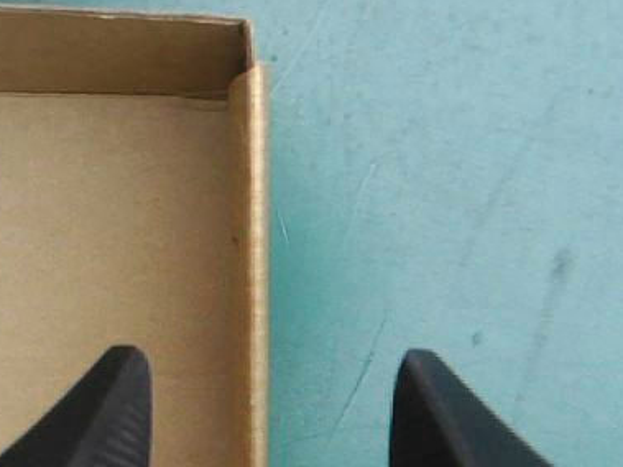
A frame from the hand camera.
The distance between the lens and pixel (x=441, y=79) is 0.269 m.
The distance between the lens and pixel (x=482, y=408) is 0.103 m.
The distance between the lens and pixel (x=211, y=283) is 0.262 m.
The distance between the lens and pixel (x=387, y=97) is 0.268 m.
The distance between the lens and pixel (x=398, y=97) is 0.268 m.
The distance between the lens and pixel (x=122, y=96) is 0.254 m.
